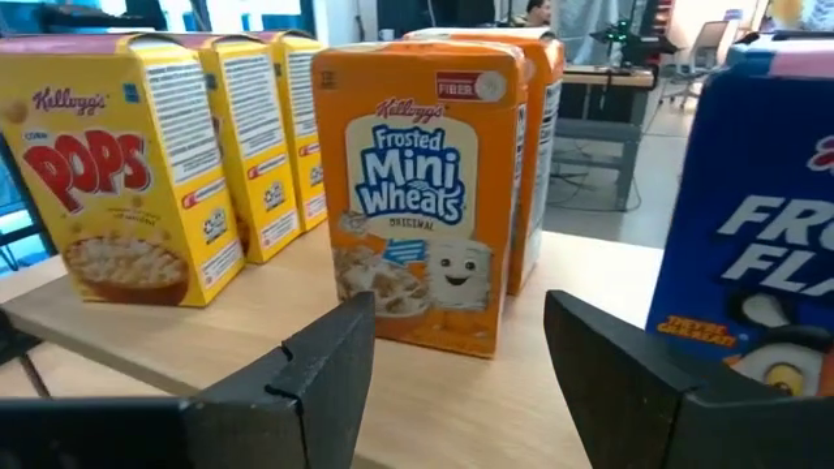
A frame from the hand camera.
Input: Which direction, right or left, takes the gripper farther from the yellow box seen at x=236, y=57?
Output: right
Input: Is the orange box seen at x=537, y=41 positioned on the right of my jaws?
Output: yes
Input: In the direction the gripper is pointing, would moving 230 millimetres leave the fingertips short of the orange box seen at x=537, y=41?
Output: no
